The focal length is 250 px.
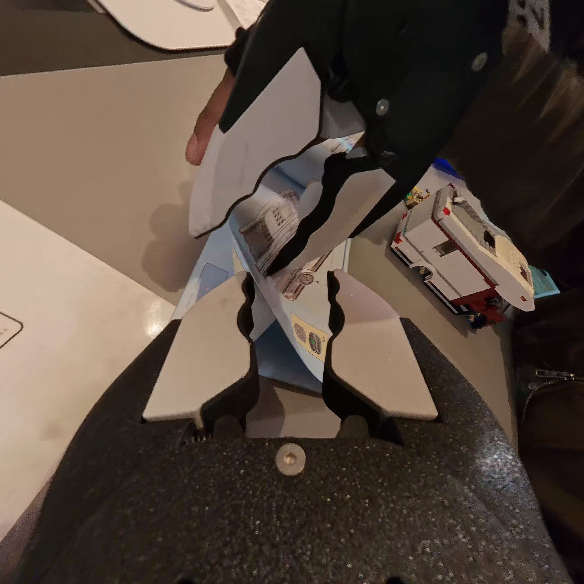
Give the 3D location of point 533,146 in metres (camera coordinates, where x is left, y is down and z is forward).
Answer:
(-0.199, -0.120, 0.203)

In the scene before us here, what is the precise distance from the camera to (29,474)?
0.104 meters

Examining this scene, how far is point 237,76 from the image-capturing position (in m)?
0.089

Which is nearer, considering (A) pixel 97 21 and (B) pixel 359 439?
(B) pixel 359 439

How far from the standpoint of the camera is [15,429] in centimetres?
10.6

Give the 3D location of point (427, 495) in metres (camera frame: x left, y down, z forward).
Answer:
(-0.024, 0.037, 0.045)

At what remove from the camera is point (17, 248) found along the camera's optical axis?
4.99 inches

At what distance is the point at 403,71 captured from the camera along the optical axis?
96 mm

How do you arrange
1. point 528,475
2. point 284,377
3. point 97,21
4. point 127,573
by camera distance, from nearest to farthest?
point 127,573, point 284,377, point 97,21, point 528,475

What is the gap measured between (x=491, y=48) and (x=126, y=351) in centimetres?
21.6

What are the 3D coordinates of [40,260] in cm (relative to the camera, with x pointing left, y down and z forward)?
(13.2, -1.6, 13.0)

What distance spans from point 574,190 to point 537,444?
0.911ft

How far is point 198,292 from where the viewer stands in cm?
16.4

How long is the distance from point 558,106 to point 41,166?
1.140 ft

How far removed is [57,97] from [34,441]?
0.206 m

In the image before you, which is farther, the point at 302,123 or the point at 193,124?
the point at 193,124

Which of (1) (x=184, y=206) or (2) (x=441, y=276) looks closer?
(1) (x=184, y=206)

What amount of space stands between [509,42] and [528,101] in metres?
0.051

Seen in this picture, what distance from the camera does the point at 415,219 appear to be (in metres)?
0.287

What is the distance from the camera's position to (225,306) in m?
0.098

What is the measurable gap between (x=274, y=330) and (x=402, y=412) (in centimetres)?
12.8

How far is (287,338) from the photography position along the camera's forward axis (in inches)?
7.32

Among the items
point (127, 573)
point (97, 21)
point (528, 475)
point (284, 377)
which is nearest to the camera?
point (127, 573)
